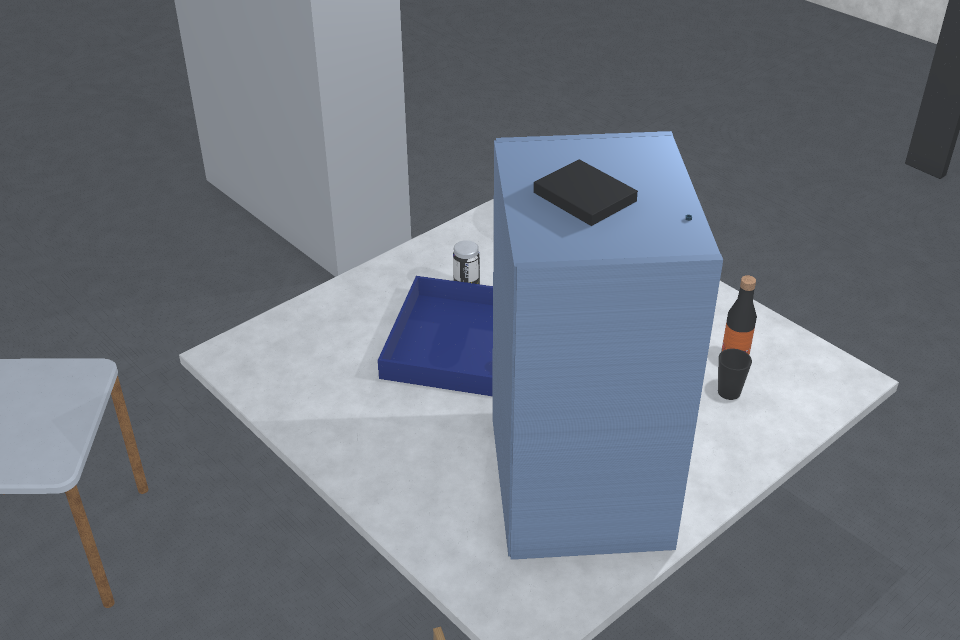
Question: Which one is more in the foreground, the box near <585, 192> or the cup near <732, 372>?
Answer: The box

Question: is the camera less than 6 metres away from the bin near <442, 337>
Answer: Yes

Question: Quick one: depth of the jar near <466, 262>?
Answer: ~2.60 metres

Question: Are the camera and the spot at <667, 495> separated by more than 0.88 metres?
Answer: Yes

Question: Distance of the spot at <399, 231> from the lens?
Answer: ~3.99 metres

